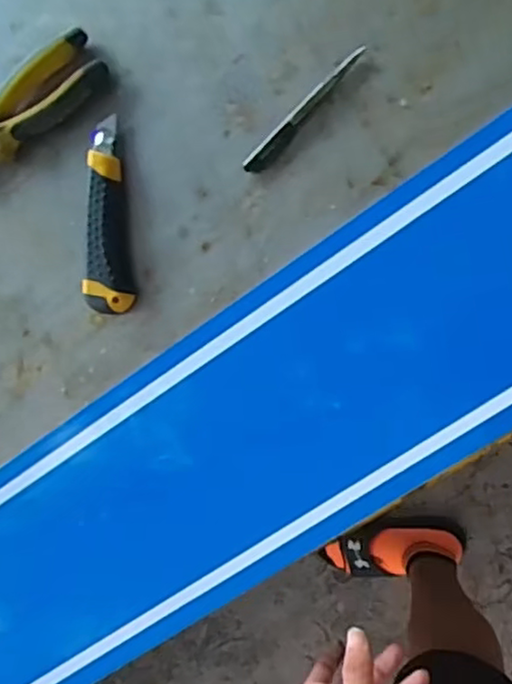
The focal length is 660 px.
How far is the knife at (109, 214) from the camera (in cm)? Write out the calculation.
Edges: (111, 114), (110, 314)
True size across the view ~ 16.8 cm
Apparent size = sqrt((111 - 110)**2 + (314 - 114)**2) = 200 px
Distance from the camera = focal length * true size / apparent size = 660 * 16.8 / 200 = 55.4 cm
